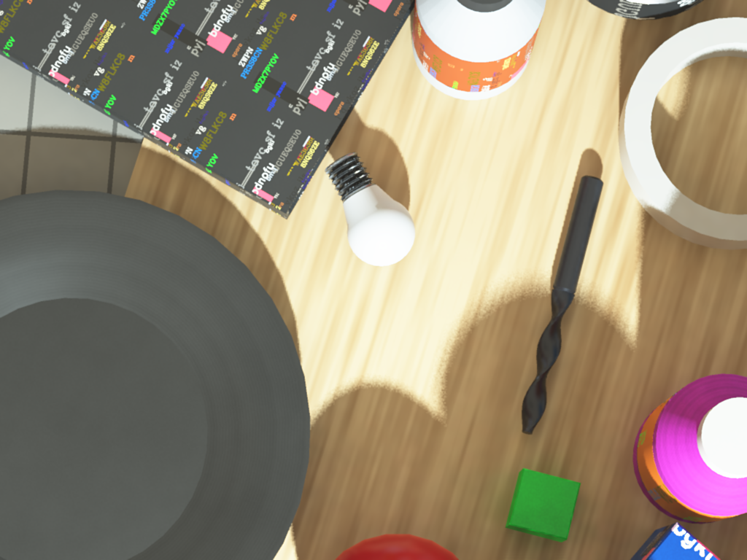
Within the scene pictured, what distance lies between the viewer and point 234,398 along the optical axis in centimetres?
100.1

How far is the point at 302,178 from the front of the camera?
1009 mm

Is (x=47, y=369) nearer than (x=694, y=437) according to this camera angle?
No

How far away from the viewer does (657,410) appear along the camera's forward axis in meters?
0.964

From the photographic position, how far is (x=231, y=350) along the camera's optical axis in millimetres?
1002

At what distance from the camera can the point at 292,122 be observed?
1013mm

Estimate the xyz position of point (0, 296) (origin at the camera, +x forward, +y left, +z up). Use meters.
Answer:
(1.009, 0.162, -0.007)

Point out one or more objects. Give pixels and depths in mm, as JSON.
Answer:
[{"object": "bulb", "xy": [370, 214], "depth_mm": 995}]

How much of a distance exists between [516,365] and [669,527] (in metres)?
0.108

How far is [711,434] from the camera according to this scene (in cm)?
89.5

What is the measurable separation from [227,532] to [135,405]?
0.227 ft

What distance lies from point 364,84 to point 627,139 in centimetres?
11.9

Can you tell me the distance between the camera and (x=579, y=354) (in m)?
1.014

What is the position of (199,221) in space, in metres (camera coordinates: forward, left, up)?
(1.022, 0.076, 0.026)

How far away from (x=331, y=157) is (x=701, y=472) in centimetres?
22.7

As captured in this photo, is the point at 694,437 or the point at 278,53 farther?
the point at 278,53

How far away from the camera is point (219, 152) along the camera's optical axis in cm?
101.1
